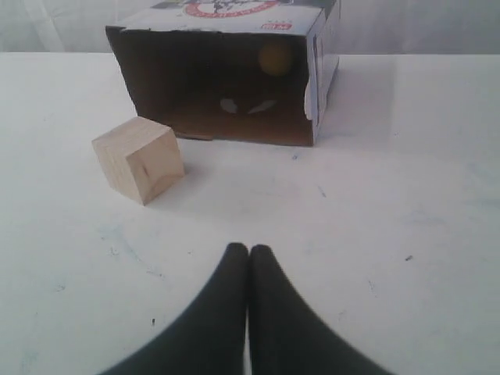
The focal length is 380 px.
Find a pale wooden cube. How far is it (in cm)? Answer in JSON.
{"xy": [137, 154], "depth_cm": 37.8}
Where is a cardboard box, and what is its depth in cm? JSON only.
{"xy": [186, 54], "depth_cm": 57.8}
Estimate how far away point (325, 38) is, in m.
0.460
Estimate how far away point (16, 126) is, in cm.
59.8
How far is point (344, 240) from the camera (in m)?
0.336
